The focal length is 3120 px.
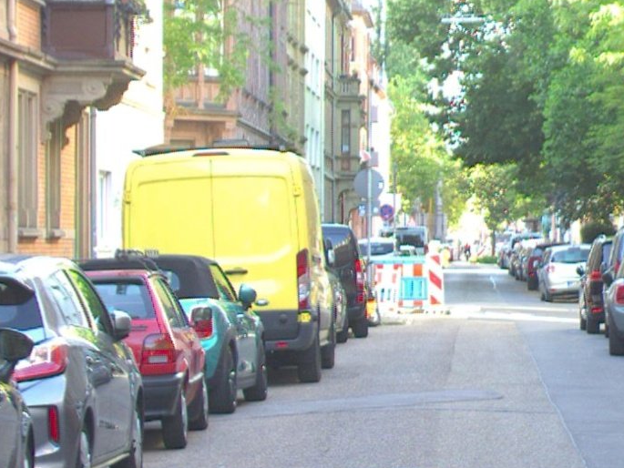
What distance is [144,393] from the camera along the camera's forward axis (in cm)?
1849

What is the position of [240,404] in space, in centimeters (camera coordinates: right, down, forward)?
(-58, 139, 2555)

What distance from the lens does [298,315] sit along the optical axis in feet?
107

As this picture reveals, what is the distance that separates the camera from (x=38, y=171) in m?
42.9

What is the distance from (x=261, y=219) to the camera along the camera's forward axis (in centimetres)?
3275

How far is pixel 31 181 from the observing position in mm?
42331

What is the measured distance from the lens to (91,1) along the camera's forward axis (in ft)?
152

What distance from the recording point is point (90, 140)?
4836cm

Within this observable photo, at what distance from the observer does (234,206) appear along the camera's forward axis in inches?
1290

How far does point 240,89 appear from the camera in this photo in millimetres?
79792
